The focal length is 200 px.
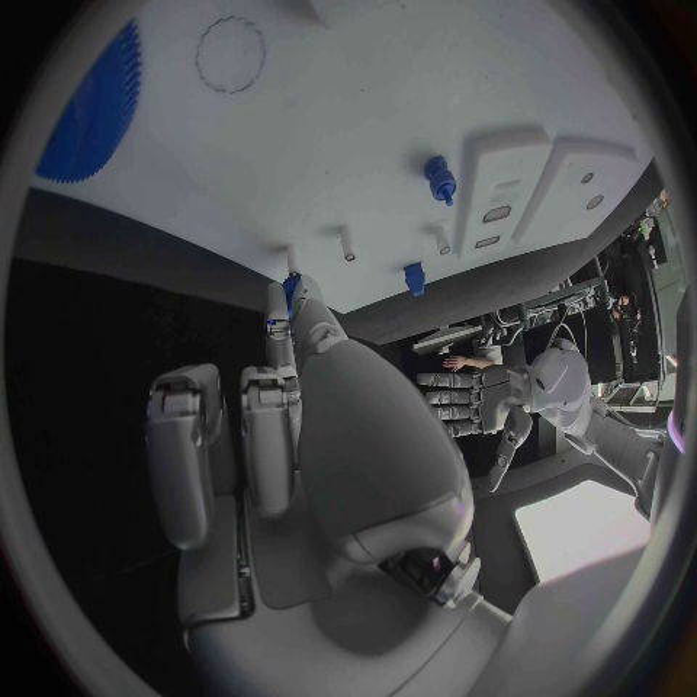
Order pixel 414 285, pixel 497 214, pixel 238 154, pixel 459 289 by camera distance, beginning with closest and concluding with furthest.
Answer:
pixel 238 154 < pixel 497 214 < pixel 414 285 < pixel 459 289

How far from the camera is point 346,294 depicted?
23.0 cm

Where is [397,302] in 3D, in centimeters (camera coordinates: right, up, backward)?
(8.7, 6.0, -30.5)

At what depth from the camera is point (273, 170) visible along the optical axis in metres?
0.075

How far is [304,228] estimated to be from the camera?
0.118 metres

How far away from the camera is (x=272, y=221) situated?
10.5cm

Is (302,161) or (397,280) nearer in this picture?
(302,161)

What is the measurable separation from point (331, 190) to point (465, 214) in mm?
99

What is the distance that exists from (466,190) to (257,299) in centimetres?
20.4

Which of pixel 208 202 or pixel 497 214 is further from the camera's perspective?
pixel 497 214

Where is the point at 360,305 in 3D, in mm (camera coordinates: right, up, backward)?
(25, 49, -273)

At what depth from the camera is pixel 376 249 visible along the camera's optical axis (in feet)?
0.507

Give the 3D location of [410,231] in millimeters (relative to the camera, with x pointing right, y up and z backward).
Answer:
(53, 74, -139)

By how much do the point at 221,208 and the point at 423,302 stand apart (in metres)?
0.318

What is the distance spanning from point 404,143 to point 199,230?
11.9 cm

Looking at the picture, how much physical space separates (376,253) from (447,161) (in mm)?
87

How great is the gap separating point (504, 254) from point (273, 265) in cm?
25.2

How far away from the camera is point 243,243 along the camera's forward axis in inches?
4.50

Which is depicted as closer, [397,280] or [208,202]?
[208,202]

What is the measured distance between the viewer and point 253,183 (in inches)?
3.07

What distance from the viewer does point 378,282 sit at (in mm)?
215

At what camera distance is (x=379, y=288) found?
0.230 m

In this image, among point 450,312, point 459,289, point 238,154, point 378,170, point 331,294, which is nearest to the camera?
point 238,154
